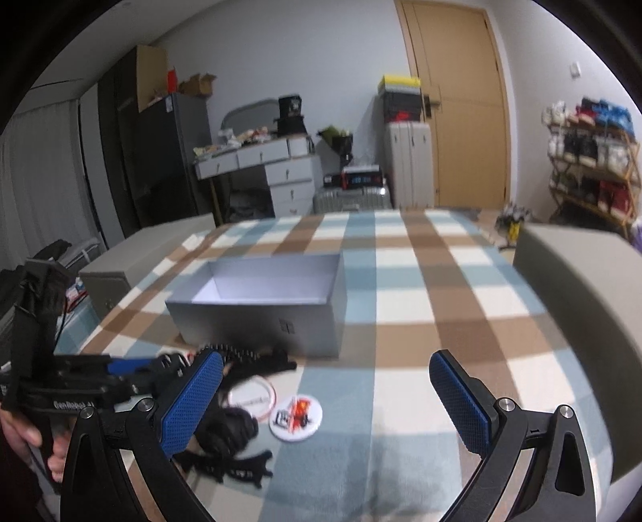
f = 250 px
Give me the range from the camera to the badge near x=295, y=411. about 16.8 cm
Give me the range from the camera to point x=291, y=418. about 16.2 cm
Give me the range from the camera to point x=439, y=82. about 140.0 cm
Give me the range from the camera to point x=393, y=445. about 13.8 cm
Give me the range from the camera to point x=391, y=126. about 129.2 cm
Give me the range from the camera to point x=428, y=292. about 28.6 cm
